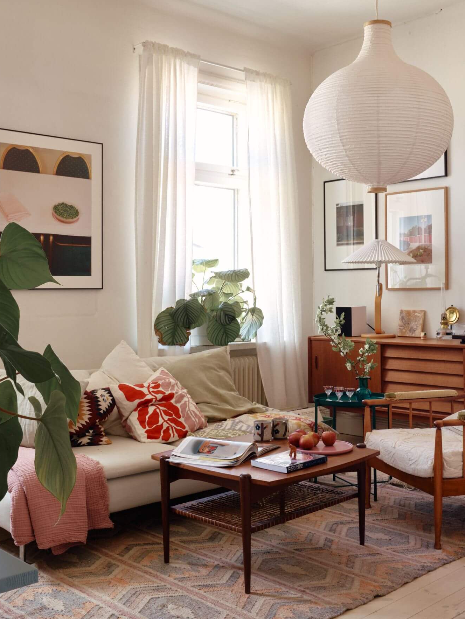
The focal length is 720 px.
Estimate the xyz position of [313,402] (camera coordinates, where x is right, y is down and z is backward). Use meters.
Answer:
(0.64, 0.73, -5.68)

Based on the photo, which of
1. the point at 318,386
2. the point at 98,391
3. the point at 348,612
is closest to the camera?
the point at 348,612

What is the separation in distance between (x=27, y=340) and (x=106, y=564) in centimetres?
177

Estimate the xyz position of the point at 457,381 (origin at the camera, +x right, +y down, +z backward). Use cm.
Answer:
(151, 48, -478)

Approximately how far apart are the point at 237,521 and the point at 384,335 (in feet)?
9.27

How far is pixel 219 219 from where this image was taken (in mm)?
5780

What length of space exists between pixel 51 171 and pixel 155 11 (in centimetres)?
151

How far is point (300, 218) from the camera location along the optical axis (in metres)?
6.20

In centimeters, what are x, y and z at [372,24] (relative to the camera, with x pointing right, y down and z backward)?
(59, -120, -295)

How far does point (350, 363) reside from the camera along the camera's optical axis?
4.42m

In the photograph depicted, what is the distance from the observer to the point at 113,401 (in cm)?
408

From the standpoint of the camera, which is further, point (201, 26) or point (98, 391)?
point (201, 26)

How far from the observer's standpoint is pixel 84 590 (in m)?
2.96

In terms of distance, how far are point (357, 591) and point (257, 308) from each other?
9.49 ft

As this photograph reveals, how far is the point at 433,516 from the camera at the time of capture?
3780 mm

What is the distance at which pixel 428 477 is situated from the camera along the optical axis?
134 inches

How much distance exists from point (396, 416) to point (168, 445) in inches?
81.7

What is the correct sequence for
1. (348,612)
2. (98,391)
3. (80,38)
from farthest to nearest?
1. (80,38)
2. (98,391)
3. (348,612)

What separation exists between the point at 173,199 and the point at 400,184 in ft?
6.10

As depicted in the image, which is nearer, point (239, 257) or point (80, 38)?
point (80, 38)

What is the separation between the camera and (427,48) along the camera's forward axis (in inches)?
214

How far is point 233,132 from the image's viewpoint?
585 cm
